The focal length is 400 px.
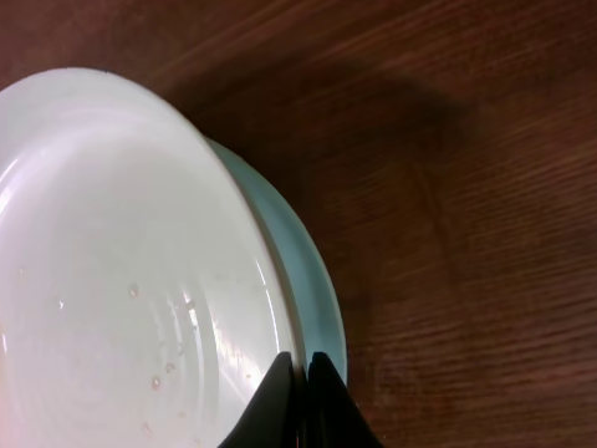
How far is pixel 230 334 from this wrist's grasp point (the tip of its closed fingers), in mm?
25

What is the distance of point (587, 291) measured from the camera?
0.14 m

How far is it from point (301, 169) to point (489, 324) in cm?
9.1

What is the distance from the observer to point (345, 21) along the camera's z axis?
15.2cm

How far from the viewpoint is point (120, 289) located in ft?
0.41

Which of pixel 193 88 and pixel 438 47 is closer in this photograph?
pixel 438 47

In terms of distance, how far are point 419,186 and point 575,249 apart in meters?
0.06

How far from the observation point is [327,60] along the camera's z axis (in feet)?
0.51

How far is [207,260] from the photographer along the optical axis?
112mm

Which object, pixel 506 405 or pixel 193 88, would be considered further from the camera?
pixel 193 88

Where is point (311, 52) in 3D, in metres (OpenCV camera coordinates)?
(0.005, -0.067, 0.157)

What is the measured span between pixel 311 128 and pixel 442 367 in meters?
0.10

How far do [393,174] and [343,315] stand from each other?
0.194 ft

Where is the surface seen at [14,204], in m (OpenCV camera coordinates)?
(-0.103, -0.007, 0.146)

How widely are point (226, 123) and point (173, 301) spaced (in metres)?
0.09

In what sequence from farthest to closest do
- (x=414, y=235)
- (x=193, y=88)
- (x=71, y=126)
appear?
(x=193, y=88) > (x=414, y=235) > (x=71, y=126)

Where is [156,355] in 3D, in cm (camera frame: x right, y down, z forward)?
(-4.2, 3.9, 12.0)

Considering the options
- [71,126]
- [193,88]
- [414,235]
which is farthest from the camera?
[193,88]

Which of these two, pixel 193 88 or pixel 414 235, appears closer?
pixel 414 235

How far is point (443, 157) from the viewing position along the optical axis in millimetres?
145

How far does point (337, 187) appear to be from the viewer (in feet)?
0.52

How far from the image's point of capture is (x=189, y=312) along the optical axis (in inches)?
4.54

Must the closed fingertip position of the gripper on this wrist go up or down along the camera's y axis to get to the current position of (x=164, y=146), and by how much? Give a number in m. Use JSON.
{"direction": "up", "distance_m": 0.057}

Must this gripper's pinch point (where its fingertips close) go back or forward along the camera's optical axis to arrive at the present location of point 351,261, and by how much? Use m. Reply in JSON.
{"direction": "forward", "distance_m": 0.065}

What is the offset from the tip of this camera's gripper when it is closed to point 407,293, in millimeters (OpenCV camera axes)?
(41, -8, 59)

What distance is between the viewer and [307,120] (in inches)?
6.30

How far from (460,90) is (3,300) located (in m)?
0.18
